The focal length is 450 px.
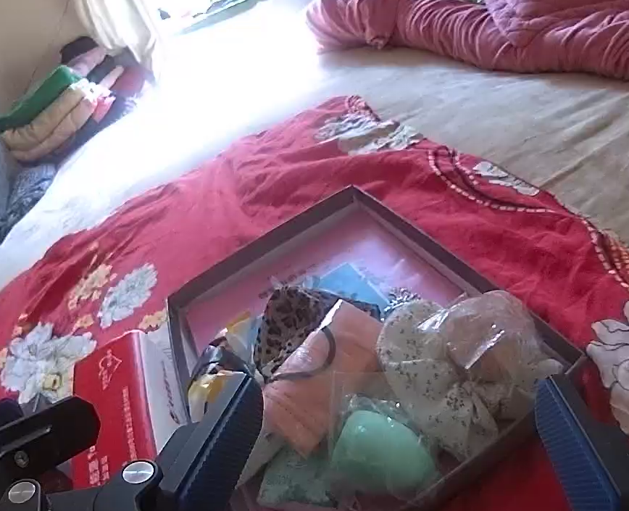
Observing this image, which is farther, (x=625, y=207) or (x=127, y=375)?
(x=625, y=207)

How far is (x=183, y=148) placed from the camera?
95.3 centimetres

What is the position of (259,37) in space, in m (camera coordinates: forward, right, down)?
(2.753, -0.425, -1.449)

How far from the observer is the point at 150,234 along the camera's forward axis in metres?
0.669

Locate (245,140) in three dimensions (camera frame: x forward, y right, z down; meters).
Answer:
(0.769, -0.126, -0.199)

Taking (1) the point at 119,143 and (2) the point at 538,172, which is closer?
(2) the point at 538,172

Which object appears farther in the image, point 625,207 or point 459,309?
point 625,207

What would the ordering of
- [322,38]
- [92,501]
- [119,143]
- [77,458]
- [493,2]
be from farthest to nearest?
[119,143] → [322,38] → [493,2] → [77,458] → [92,501]

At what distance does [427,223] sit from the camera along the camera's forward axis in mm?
401

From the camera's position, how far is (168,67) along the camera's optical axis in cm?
247.1

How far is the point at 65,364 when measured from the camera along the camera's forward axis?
49.1 cm

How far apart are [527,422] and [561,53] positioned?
22.49 inches

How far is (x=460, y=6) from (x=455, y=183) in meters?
0.588

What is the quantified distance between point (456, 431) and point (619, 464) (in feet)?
0.507

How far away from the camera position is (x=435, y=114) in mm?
611

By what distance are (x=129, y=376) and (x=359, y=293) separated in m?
0.196

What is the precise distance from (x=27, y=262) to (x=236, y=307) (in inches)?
29.39

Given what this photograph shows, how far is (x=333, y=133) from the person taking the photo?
675mm

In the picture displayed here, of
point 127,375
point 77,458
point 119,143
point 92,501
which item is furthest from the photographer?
point 119,143

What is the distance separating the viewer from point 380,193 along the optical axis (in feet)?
1.564

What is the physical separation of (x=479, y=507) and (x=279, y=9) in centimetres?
310.8

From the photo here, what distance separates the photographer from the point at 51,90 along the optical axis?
1685 mm

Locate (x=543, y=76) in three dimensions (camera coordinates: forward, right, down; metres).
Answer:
(0.583, 0.340, -0.281)
